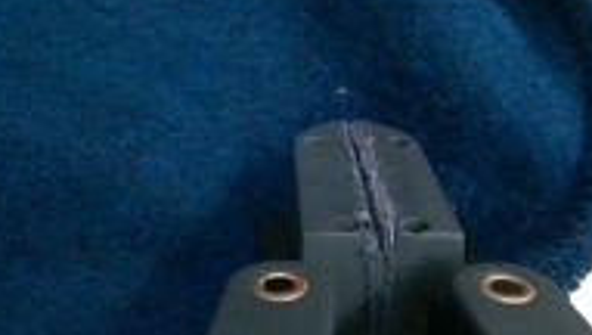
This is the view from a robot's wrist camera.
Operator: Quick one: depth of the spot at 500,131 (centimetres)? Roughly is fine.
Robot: approx. 10 cm
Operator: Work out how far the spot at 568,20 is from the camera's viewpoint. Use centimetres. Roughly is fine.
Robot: approx. 12 cm
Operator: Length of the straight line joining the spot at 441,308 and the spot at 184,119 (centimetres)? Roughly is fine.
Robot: approx. 5 cm
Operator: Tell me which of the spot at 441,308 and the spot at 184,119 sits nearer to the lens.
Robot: the spot at 441,308
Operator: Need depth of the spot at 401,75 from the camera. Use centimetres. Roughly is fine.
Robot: approx. 11 cm
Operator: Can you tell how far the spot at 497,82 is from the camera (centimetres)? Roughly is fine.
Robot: approx. 10 cm
